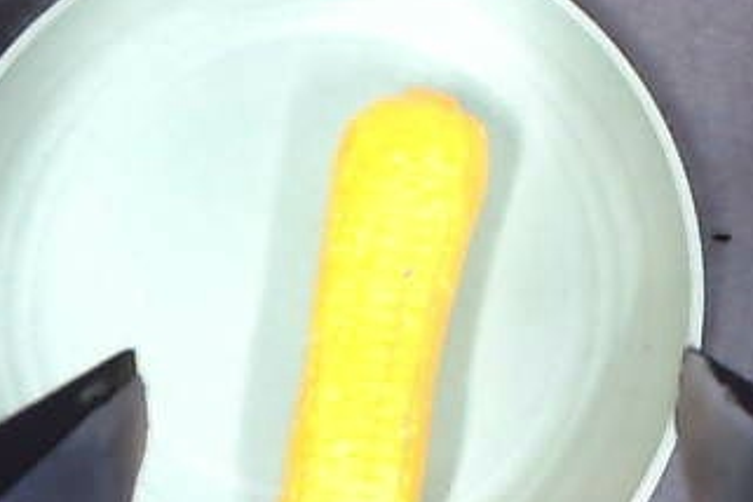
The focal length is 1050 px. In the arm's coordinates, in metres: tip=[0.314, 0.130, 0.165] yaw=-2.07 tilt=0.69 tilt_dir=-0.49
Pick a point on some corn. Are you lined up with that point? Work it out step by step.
Corn: pixel (411, 158)
Where the gripper would land if it went straight down: (412, 445)
Offset right in the picture ≈ -0.001 m
Offset up in the picture ≈ 0.068 m
Picture right, in the arm's axes = (cos(yaw), sin(yaw)) = (cos(-2.07), sin(-2.07)) = (-0.479, -0.878)
Picture up, in the arm's axes = (-sin(yaw), cos(yaw)) = (0.878, -0.479)
Move = offset right * picture right + offset up * picture up = -0.001 * (-0.479, -0.878) + 0.068 * (0.878, -0.479) = (0.060, -0.032) m
Target = tip + move = (0.314, 0.130) + (0.060, -0.032) = (0.374, 0.098) m
Distance to move = sqrt(0.060^2 + (-0.032)^2) = 0.068 m
Lined up (within 0.02 m)? 0.068 >= 0.02, so no
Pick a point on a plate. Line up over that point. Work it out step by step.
Plate: pixel (125, 198)
Where the gripper would land if it went straight down: (412, 445)
Offset right in the picture ≈ -0.080 m
Offset up in the picture ≈ 0.068 m
Picture right, in the arm's axes = (cos(yaw), sin(yaw)) = (cos(-2.07), sin(-2.07)) = (-0.479, -0.878)
Picture up, in the arm's axes = (-sin(yaw), cos(yaw)) = (0.878, -0.479)
Move = offset right * picture right + offset up * picture up = -0.080 * (-0.479, -0.878) + 0.068 * (0.878, -0.479) = (0.098, 0.038) m
Target = tip + move = (0.314, 0.130) + (0.098, 0.038) = (0.412, 0.168) m
Distance to move = sqrt(0.098^2 + 0.038^2) = 0.105 m
Lined up to begin with (within 0.02 m)? 0.105 >= 0.02, so no
